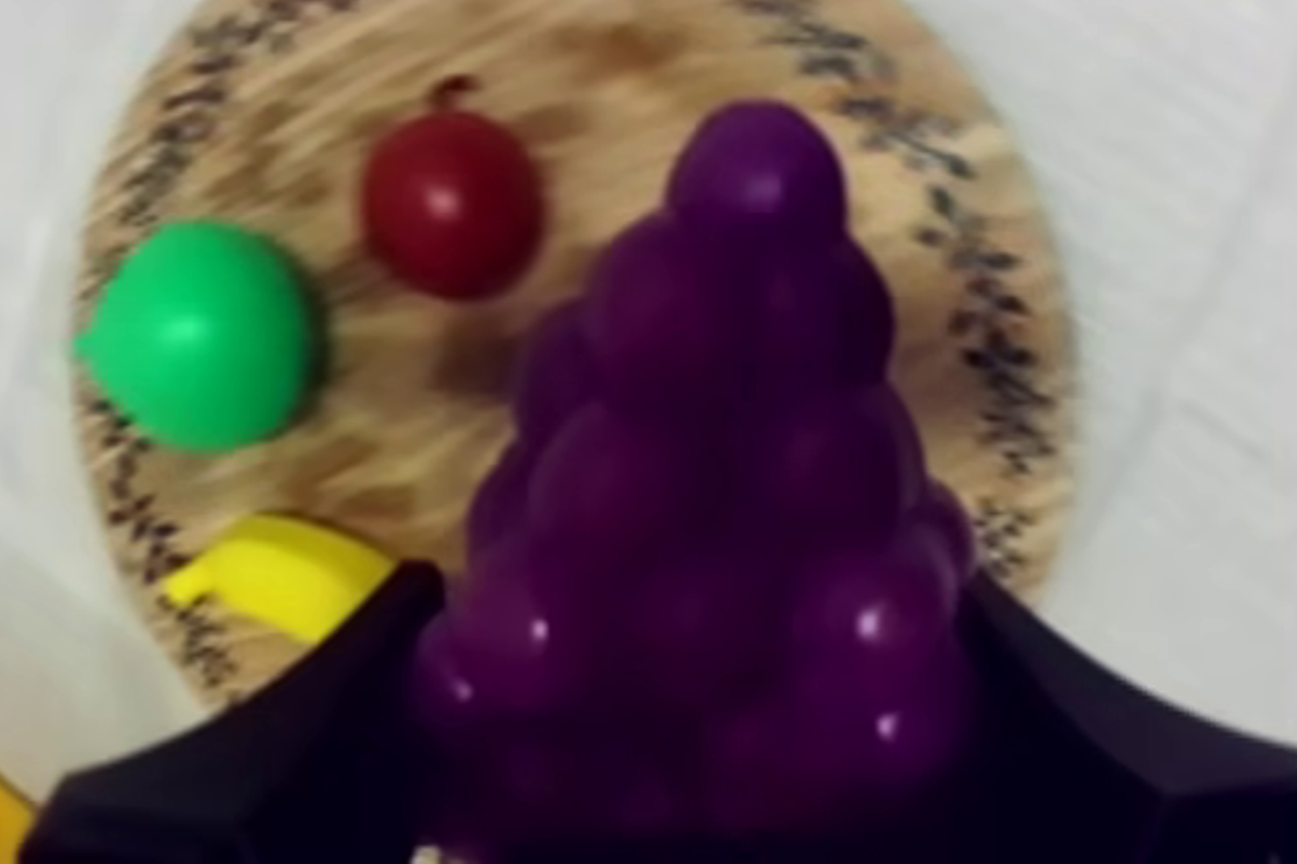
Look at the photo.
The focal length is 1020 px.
> Want the small red fruit near (447, 182) farther from the image centre? Push it from which side, right or left?
A: right
B: left
A
> If the image were mistakenly rotated a full 360 degrees, which side of centre would the small red fruit near (447, 182) land on, left or right?
A: right
B: left
B
